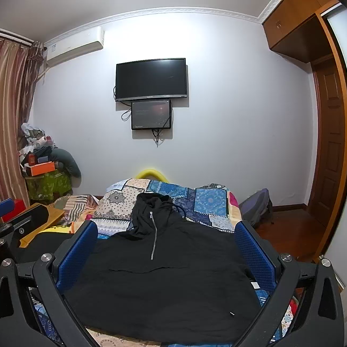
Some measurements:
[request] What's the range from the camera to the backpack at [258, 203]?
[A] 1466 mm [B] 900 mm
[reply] [A] 1466 mm
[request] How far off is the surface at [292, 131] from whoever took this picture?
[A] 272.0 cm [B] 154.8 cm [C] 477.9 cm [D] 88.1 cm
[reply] [B] 154.8 cm
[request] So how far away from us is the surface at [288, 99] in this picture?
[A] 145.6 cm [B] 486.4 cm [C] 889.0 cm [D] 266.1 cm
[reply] [A] 145.6 cm
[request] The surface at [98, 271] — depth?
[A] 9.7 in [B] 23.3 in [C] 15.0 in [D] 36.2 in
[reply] [C] 15.0 in
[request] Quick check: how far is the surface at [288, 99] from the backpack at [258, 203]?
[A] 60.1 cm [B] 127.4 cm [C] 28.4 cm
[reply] [B] 127.4 cm
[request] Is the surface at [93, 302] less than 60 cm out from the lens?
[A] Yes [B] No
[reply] [A] Yes
